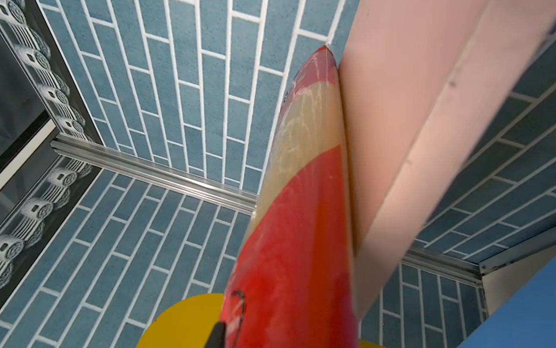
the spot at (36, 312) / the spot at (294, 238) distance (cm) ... 60
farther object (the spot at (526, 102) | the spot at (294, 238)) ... spot at (526, 102)
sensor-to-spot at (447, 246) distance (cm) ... 63
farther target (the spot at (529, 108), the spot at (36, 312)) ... spot at (36, 312)
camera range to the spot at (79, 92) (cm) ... 51
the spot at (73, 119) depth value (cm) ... 58
